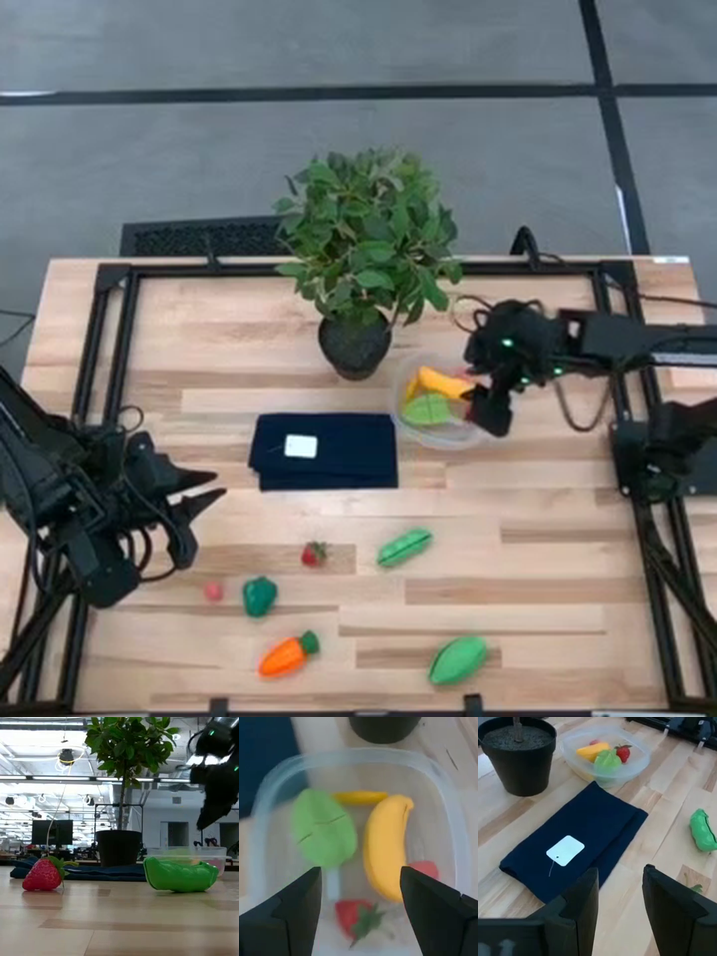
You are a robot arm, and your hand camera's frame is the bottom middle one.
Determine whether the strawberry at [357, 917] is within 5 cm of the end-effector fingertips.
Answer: nope
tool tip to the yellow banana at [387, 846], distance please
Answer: Around 7.8 cm to the yellow banana at [387, 846].
